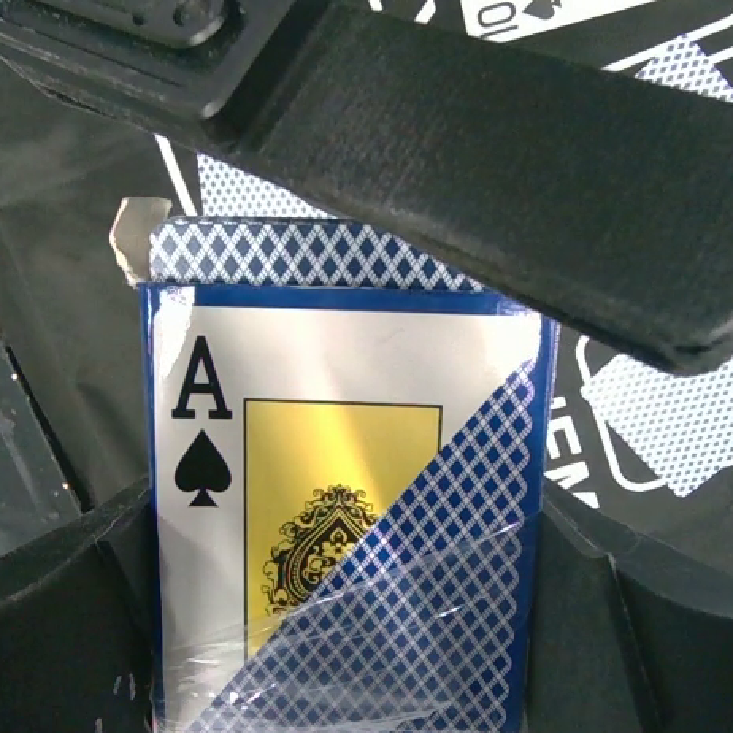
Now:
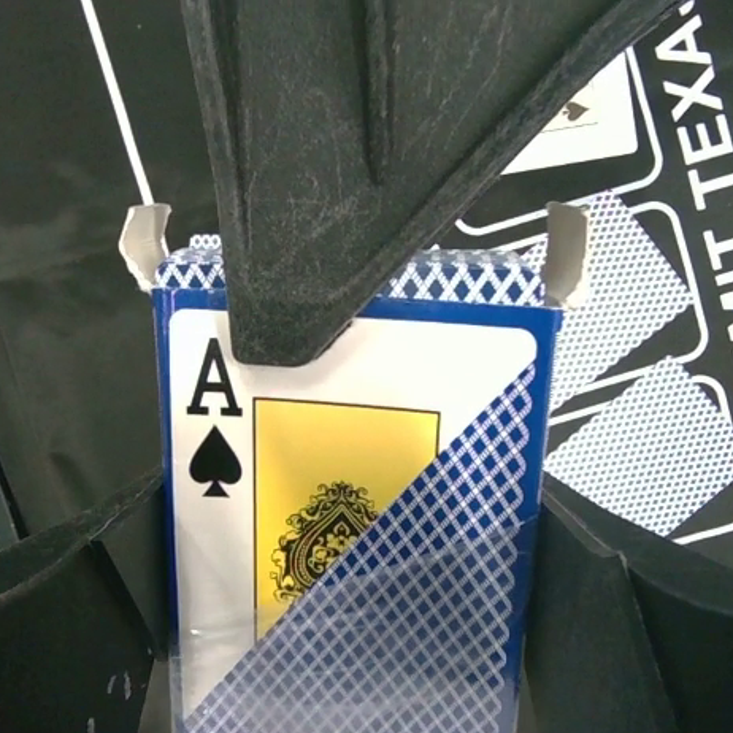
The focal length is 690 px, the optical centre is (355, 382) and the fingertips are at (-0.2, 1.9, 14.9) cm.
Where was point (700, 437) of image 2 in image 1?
out of view
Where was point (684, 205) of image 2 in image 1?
out of view
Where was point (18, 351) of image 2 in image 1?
[33, 279]
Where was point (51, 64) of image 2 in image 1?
out of view
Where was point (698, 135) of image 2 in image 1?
out of view
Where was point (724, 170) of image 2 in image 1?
out of view
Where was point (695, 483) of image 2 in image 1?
out of view
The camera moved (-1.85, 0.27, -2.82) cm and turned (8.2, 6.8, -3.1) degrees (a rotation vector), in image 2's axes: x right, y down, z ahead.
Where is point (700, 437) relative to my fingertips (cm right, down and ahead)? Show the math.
Same point in image 1: out of view, so can't triangulate
Estimated depth ≈ 30.4 cm
Right of the camera = (x - centre x) * depth / focal length = (700 - 355) * 30.4 / 690 = 15.2 cm
Down from the camera = (y - centre y) * depth / focal length = (437 - 382) * 30.4 / 690 = 2.4 cm
Offset = (right, down, depth) - fingertips = (15.2, 2.4, 30.4) - (-0.2, 1.9, 14.9) = (15.4, 0.5, 15.5) cm
Between the fingers? no
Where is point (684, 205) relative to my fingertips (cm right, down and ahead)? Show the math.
Same point in image 1: out of view, so can't triangulate
Estimated depth ≈ 29.7 cm
Right of the camera ≈ 14.3 cm
Down from the camera ≈ -7.7 cm
Offset = (right, down, depth) - fingertips = (14.3, -7.7, 29.7) - (-0.2, 1.9, 14.9) = (14.5, -9.6, 14.8) cm
Between the fingers? no
